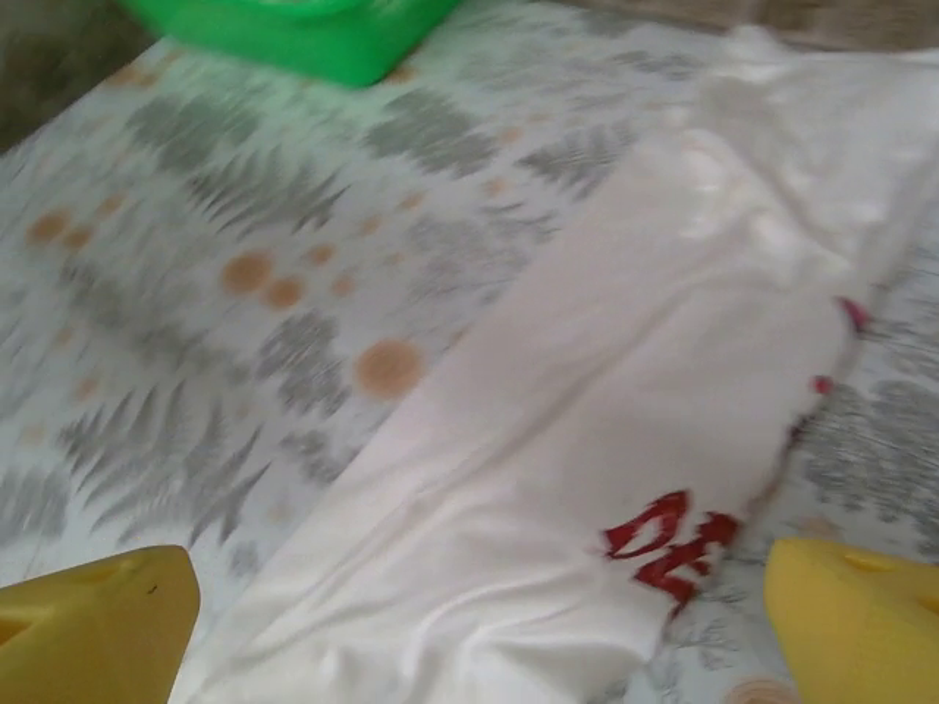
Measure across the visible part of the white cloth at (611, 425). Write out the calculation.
Physical size ≈ 18.2 cm
Edge pixels: (482, 318), (734, 527)
Apparent size = √((734 - 482)² + (527 - 318)²) = 327 px
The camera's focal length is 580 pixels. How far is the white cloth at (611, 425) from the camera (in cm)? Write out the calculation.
Distance from the camera = focal length · physical size / apparent size = 580 · 18.2 / 327 = 32.3 cm
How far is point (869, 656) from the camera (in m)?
0.071
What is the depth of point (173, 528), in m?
0.322
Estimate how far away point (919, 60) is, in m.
0.374
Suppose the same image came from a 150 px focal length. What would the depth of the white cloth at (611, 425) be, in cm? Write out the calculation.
Distance from the camera = focal length · physical size / apparent size = 150 · 18.2 / 327 = 8.3 cm
